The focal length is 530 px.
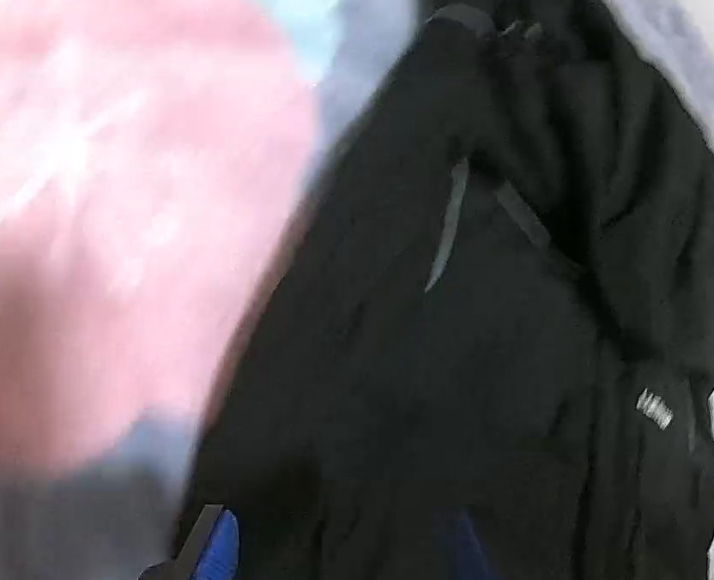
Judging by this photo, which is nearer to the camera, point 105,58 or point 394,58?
point 105,58

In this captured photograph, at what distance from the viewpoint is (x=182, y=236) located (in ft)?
0.611

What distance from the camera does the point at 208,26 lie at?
0.718 ft

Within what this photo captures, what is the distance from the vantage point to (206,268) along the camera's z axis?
0.623 feet

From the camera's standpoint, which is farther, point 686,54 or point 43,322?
point 686,54

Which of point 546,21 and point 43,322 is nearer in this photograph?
point 43,322

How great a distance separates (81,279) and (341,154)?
129mm

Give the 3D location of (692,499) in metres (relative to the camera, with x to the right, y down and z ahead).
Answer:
(0.301, 0.174, 0.376)

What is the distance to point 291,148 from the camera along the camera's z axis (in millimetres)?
224

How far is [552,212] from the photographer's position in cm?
29.9

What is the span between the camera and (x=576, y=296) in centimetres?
30.4

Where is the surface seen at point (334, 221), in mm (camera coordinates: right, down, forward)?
(-9, -29, 222)

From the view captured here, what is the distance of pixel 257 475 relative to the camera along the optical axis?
0.610 ft

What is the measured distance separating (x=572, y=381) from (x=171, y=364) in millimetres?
223

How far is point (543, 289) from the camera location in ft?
0.934

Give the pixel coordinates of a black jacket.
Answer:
[493, 308]

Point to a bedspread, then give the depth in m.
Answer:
(21, 179), 0.154 m

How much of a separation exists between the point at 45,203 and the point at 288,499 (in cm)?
14.0
